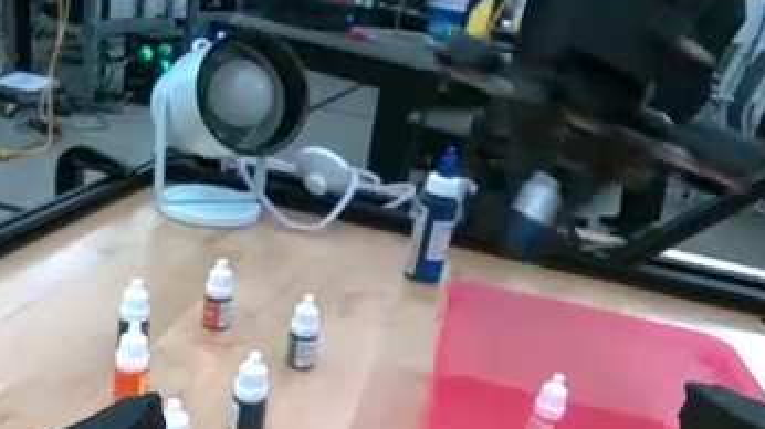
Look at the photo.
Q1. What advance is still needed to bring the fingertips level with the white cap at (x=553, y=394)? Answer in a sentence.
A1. Counting only the direction the gripper points, the white cap at (x=553, y=394) is ahead of the jaw tips by 26.7 cm.

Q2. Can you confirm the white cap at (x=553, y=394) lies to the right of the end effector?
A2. yep

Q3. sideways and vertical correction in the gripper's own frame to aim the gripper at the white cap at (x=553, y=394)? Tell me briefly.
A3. Go 10.5 cm right and 14.6 cm down.

